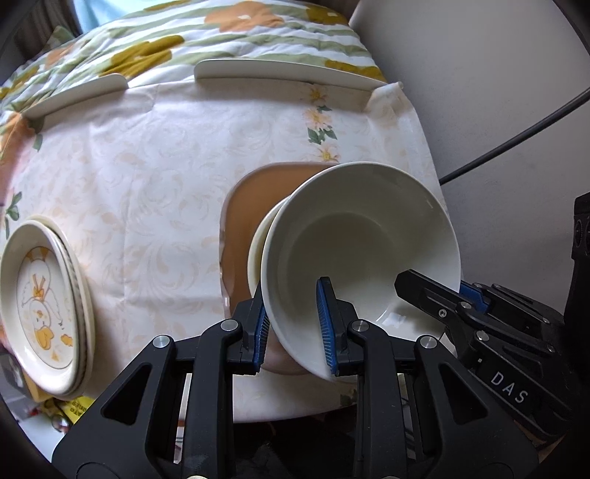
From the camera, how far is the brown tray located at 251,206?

It's roughly 5.6 inches from the lens.

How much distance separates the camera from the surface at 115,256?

About 6.4 inches from the camera.

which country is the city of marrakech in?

morocco

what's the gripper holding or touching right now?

it seems to be gripping the rim of a white bowl.

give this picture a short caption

a gripper handling dishes on a floral tablecloth

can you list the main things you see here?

bowls, stacked plates, brown tray, patterned tablecloth, black gripper

